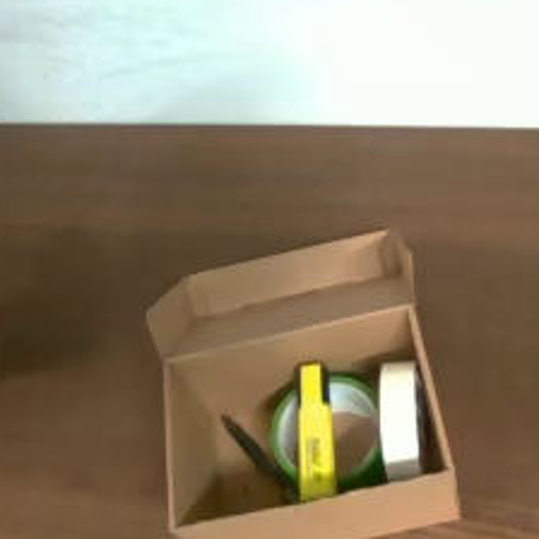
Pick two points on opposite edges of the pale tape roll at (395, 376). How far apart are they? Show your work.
Real size ≈ 8.3 cm
Opposite edges: (396, 364), (402, 479)
Size in pixels = √((402 − 396)² + (479 − 364)²) = 115 px
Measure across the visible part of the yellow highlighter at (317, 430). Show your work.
Real size ≈ 10.0 cm
Opposite edges: (317, 364), (317, 496)
Size in pixels = 496 − 364 = 132 px
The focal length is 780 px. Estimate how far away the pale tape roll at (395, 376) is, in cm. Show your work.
Depth = focal length × real size / size in pixels = 780 × 8.3 / 115 = 56.3 cm
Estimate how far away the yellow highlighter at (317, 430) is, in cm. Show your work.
Depth = focal length × real size / size in pixels = 780 × 10.0 / 132 = 59.1 cm
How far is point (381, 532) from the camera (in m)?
0.590
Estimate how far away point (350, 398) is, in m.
0.597
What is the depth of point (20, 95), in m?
0.879
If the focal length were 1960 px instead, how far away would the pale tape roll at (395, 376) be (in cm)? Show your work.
Depth = focal length × real size / size in pixels = 1960 × 8.3 / 115 = 141.5 cm
